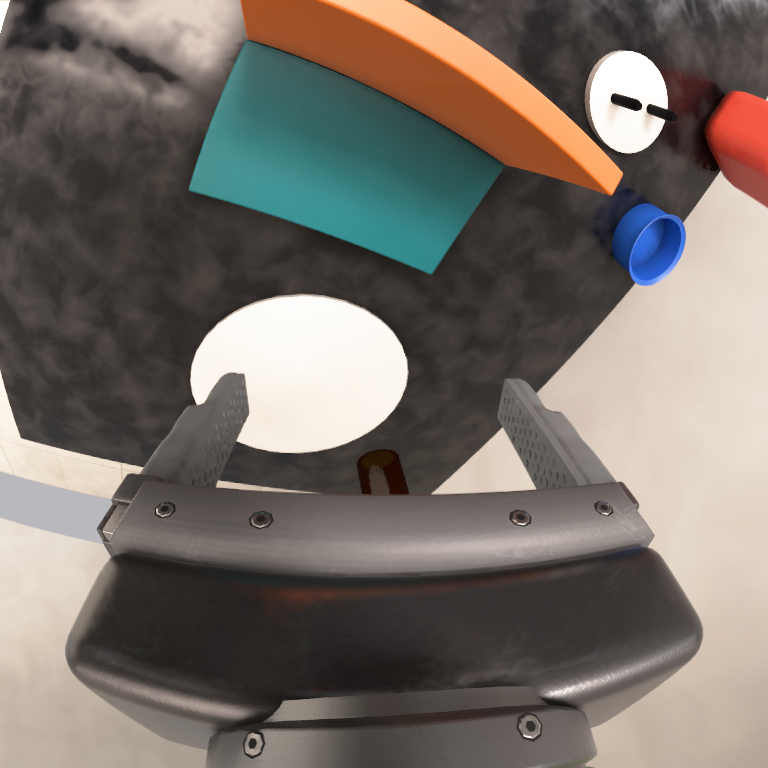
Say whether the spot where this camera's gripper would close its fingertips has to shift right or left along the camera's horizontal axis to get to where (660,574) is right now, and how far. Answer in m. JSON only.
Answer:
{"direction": "right", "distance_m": 0.055}

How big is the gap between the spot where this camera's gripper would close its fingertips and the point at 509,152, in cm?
19.6

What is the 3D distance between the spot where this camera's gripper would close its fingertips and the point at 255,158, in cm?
20.1

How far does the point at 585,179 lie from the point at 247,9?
0.203 m

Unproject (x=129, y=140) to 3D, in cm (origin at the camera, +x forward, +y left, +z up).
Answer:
(21.4, 20.0, 19.1)

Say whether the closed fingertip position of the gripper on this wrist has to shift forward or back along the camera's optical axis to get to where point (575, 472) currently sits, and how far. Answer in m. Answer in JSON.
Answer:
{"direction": "back", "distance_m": 0.060}

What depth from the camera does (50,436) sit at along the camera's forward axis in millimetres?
414

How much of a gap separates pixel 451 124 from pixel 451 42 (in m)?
0.119

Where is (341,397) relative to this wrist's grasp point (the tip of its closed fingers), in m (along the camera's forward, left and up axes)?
(0.301, 0.048, -0.011)

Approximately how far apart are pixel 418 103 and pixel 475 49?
0.099m

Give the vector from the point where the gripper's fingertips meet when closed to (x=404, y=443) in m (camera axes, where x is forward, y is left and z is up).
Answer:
(0.416, -0.035, -0.085)

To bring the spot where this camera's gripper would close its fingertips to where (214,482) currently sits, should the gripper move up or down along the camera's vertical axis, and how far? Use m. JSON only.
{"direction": "down", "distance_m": 0.028}

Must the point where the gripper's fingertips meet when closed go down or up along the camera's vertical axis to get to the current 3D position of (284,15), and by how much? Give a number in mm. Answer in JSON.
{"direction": "up", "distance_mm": 176}

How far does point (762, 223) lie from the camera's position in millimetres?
569

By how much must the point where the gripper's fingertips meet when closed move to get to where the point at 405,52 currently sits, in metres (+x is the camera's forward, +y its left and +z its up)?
(-0.038, -0.013, 0.150)

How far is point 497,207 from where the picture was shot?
1.082 feet

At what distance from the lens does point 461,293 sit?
1.305 feet

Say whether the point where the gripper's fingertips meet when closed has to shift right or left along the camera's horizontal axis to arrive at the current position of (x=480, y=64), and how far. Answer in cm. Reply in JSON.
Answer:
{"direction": "right", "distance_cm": 4.5}

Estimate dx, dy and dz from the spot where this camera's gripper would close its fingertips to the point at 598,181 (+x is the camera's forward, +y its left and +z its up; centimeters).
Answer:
(0.8, -12.3, 11.8)

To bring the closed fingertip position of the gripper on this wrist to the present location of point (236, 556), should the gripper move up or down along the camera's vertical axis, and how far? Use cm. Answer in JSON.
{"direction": "down", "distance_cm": 2.5}
